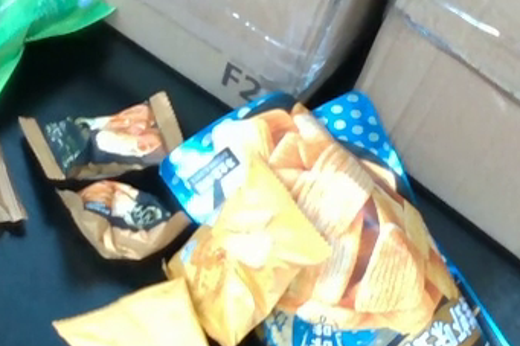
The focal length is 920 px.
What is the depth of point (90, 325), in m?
0.45
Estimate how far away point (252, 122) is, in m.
0.49
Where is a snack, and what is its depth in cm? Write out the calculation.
Location: (77, 148)
Edges: (33, 153), (179, 127)
Span in pixels = sqrt((179 - 33)^2 + (153 - 127)^2) = 148 px
Real span ≈ 8.4 cm
Depth = focal length * real span / span in pixels = 920 * 8.4 / 148 = 52.2 cm
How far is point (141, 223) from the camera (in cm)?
48.4
